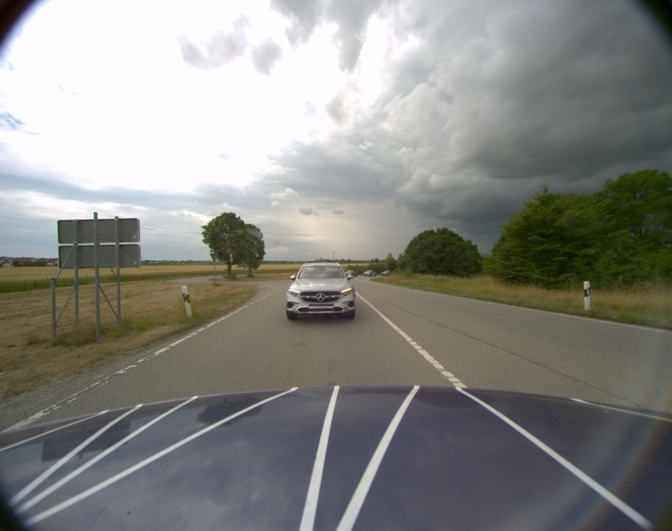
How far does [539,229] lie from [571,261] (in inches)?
101

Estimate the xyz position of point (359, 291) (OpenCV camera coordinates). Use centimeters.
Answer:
(151, 153, 1572)

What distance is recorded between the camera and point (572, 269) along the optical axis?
46.2 feet

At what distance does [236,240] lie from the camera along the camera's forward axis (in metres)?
28.8

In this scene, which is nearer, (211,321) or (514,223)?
(211,321)

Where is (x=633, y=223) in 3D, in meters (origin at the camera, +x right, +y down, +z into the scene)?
(19.39, -2.90, 15.43)

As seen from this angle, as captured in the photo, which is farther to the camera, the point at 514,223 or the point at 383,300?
the point at 514,223

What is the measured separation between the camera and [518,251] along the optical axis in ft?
55.2

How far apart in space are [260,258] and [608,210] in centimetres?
3630

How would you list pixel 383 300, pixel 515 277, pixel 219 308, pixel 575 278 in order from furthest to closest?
pixel 515 277 → pixel 575 278 → pixel 383 300 → pixel 219 308

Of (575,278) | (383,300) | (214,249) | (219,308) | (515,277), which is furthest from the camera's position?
(214,249)

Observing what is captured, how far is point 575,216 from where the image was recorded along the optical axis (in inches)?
521

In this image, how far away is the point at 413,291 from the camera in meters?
16.1

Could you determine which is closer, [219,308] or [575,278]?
[219,308]

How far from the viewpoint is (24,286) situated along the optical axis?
16335 millimetres

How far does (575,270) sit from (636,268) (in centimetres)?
219

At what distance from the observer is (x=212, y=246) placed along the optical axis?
2772cm

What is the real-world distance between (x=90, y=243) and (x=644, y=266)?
70.9ft

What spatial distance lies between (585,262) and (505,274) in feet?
12.4

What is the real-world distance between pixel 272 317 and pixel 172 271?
3639cm

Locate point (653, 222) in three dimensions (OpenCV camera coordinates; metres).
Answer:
(19.58, -2.85, 14.60)

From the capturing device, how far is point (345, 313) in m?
6.15

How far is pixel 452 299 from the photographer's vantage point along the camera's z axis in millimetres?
12109
